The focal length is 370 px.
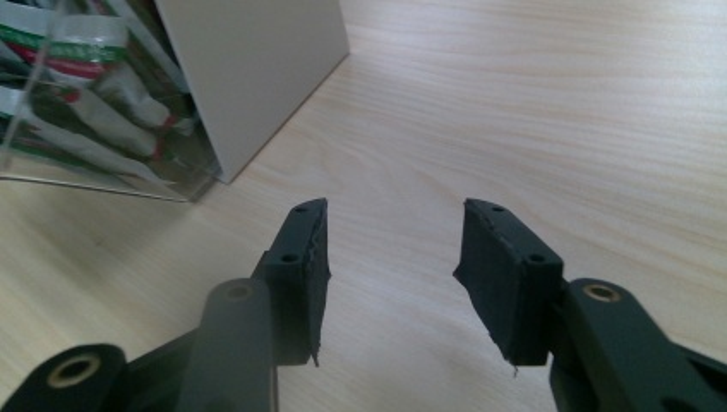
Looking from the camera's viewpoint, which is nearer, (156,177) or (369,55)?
(156,177)

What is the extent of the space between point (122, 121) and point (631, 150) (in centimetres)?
23.2

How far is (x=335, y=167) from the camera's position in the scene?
203 mm

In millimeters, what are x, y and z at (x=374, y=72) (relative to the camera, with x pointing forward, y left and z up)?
(240, -8, 85)

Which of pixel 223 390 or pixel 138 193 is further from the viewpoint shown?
pixel 138 193

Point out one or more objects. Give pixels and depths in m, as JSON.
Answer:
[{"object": "box", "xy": [258, 69], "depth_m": 0.197}]

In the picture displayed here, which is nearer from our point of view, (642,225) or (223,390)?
(223,390)

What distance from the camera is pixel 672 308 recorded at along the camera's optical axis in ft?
0.445

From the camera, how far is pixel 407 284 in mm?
160

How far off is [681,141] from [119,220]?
29.1 cm

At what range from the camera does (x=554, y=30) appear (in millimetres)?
230

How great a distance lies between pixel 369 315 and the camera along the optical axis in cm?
15.6

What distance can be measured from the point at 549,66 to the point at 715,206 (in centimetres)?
10.8

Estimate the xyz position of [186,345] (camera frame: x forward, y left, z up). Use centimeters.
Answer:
(6.5, 3.1, -2.5)

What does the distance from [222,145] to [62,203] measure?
0.120 metres

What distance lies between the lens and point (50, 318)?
184 millimetres

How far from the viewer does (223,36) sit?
173mm

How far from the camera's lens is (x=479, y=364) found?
138mm
